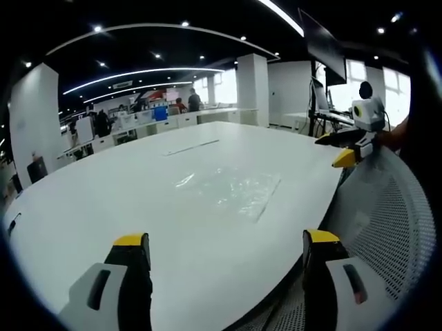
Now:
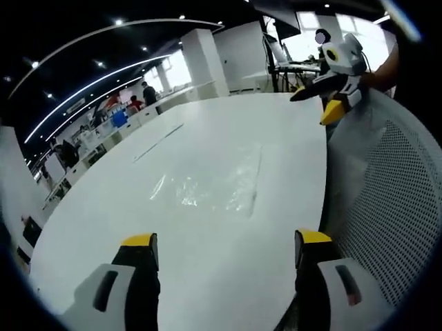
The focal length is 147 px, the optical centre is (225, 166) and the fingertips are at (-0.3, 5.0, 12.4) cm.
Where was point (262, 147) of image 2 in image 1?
[280, 180]
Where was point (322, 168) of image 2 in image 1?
[324, 205]
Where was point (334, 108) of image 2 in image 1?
[346, 155]
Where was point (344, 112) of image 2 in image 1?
[355, 161]
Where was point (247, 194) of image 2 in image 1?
[259, 206]
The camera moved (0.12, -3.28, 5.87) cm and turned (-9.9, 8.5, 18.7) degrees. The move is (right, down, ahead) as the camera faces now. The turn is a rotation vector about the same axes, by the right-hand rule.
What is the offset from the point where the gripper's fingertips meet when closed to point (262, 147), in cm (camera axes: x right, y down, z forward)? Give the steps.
Match in image 1: (280, 180)
Lens distortion: too large to triangulate
Depth: about 34.1 cm
Right of the camera = (x - centre x) * depth / focal length = (262 - 225) * 34.1 / 147 = 8.6 cm
Down from the camera = (y - centre y) * depth / focal length = (147 - 166) * 34.1 / 147 = -4.4 cm
From the fingertips = (right, down, depth) - fingertips = (8.6, -4.4, 34.1) - (-0.3, 5.0, 12.4) = (8.9, -9.4, 21.7) cm
Between the fingers? no
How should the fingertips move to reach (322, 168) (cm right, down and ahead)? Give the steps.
Match in image 1: (324, 205)
Lens distortion: too large to triangulate
Depth: about 23.6 cm
Right of the camera: about 18.5 cm
Down from the camera: about 0.5 cm
From the fingertips = (right, down, depth) - fingertips = (18.5, 0.5, 23.6) - (-0.3, 5.0, 12.4) = (18.8, -4.5, 11.2) cm
Between the fingers? no
